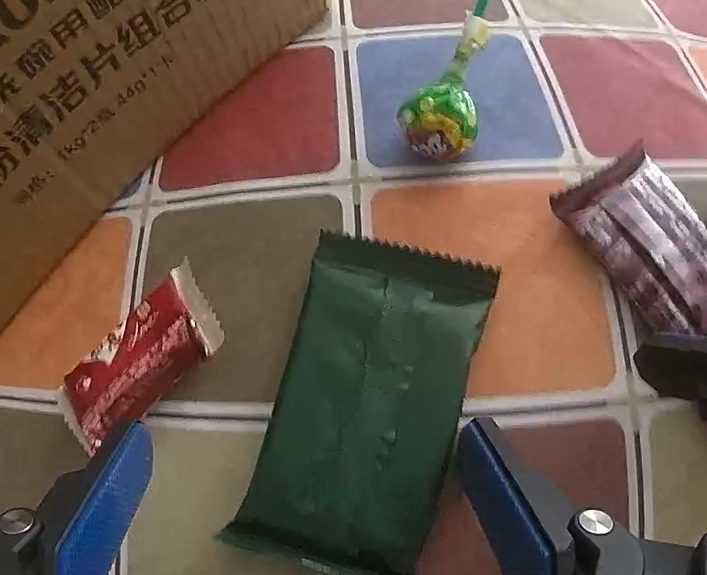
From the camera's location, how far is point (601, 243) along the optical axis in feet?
0.423

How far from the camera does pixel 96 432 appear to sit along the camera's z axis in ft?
0.392

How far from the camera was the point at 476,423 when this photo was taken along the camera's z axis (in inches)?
4.24

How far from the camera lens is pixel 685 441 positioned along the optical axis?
0.362 ft

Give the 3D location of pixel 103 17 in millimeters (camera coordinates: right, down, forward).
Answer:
(-70, -80, 112)

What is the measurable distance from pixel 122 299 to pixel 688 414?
0.598 feet

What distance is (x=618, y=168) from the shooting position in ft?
0.444

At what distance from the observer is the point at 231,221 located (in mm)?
156

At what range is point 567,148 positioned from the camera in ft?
0.492

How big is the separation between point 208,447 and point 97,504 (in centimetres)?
5.3

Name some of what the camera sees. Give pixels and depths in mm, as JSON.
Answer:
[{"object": "small red packet", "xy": [143, 357], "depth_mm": 123}, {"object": "green lollipop", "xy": [441, 119], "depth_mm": 135}, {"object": "green snack packet", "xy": [367, 408], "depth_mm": 118}]

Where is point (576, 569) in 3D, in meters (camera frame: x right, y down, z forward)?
(0.039, 0.046, 0.066)

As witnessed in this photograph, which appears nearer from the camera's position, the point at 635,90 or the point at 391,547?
the point at 391,547

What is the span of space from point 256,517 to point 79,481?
47mm

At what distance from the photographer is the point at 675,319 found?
0.116m

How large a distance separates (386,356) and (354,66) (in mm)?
117

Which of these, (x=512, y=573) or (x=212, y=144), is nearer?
(x=512, y=573)
